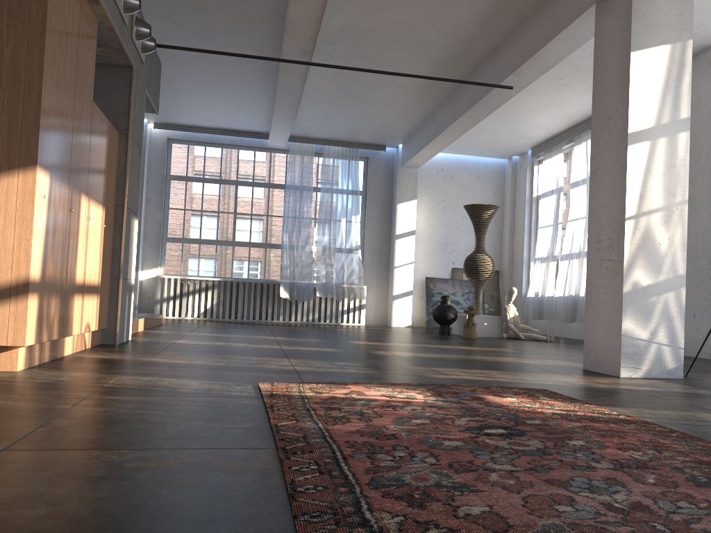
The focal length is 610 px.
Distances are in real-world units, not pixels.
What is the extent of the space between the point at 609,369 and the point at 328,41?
5.62 metres

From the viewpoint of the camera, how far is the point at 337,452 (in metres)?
2.07

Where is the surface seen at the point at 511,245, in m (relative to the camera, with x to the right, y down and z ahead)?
(2.96, -0.79, 14.01)

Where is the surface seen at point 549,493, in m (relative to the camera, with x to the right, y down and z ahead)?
(0.47, 0.60, 1.73)

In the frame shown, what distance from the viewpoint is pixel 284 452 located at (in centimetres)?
206

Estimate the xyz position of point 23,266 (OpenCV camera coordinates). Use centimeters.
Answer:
(-217, -8, 373)

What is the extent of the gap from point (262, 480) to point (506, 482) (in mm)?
712

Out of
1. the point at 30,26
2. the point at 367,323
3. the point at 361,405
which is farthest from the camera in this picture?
the point at 367,323

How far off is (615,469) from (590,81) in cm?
838

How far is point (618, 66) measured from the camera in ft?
17.3

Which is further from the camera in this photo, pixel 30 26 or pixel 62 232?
pixel 62 232

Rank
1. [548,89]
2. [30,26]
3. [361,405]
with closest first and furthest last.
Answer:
[361,405] → [30,26] → [548,89]

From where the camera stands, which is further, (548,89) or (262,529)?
(548,89)

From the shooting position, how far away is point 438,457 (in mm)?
2075

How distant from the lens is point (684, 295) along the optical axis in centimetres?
516

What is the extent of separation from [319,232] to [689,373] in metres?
8.79

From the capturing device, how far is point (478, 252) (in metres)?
10.9

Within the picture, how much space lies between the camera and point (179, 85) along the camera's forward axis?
10.2 m

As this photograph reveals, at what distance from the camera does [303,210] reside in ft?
43.4

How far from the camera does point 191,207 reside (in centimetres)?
1288

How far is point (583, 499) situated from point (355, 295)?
10.9m

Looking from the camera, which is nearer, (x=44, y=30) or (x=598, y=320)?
(x=44, y=30)

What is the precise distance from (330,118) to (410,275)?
3.84m
